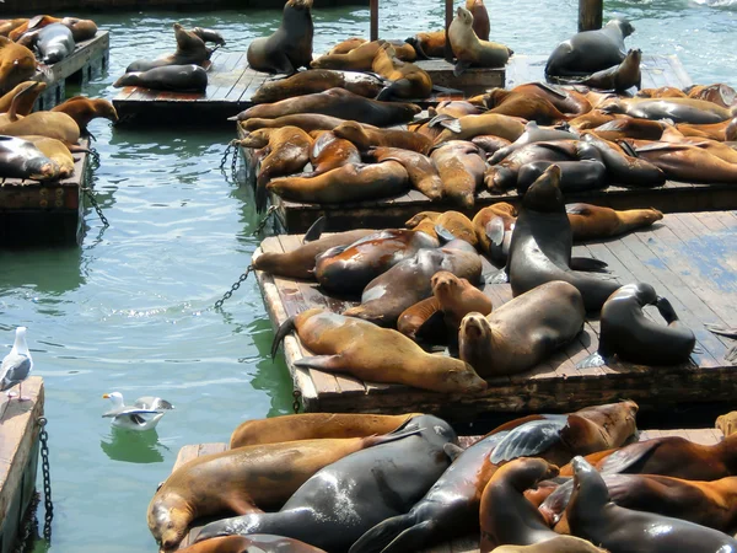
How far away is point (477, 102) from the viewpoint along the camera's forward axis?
64.7 feet

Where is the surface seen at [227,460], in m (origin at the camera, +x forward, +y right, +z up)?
(8.17, -0.48, -0.63)

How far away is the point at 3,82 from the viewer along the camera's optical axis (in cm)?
2212

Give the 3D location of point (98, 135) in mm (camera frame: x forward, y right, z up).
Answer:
(23578, -2667, 1391)

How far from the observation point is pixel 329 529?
746 centimetres

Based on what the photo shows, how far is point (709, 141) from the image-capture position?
54.1 feet

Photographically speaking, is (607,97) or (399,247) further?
(607,97)

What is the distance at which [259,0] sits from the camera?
4028 centimetres

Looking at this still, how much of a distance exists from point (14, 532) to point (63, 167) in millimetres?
7526

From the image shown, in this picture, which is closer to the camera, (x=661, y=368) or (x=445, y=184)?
(x=661, y=368)

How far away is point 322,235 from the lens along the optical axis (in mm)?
13594

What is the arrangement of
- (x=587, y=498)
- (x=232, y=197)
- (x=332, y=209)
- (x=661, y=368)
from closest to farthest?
1. (x=587, y=498)
2. (x=661, y=368)
3. (x=332, y=209)
4. (x=232, y=197)

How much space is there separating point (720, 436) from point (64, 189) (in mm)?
8257

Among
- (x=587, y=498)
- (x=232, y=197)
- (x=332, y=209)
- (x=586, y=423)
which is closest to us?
(x=587, y=498)

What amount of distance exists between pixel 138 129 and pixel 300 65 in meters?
1.83

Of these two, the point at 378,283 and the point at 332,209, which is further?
the point at 332,209

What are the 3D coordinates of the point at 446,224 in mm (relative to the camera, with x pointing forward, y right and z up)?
(13172, 431, 289)

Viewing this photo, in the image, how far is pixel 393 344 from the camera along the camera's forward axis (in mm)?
10008

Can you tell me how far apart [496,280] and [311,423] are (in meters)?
3.38

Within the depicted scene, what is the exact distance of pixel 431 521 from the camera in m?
7.49

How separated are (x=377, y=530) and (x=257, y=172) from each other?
10279 mm

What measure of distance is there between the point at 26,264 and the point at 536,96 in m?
4.63

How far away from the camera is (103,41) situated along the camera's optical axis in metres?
30.3
